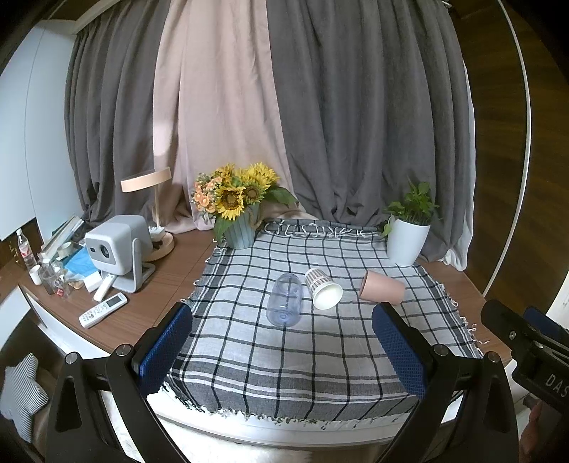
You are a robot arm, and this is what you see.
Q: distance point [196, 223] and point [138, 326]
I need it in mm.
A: That's roughly 532 mm.
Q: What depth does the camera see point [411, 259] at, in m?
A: The depth is 0.630 m.
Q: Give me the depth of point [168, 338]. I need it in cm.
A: 8.0 cm or so.
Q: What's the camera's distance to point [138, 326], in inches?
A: Around 16.0 in.
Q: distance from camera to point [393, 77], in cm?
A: 50.6 cm from the camera.
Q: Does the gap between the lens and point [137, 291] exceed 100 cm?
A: nope
